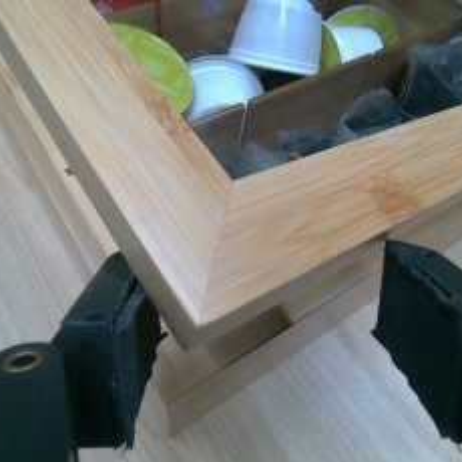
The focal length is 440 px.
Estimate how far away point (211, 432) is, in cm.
17.6
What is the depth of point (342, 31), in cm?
21.4
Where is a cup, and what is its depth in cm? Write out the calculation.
Position in the image: (278, 29)
Opposite edges: (238, 29), (320, 39)
Size in the image = √((320 - 238)² + (39 - 29)²) = 83 px
True size ≈ 3.9 cm
Distance = focal length × true size / size in the image = 440 × 3.9 / 83 = 20.7 cm
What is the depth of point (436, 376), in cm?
7.6
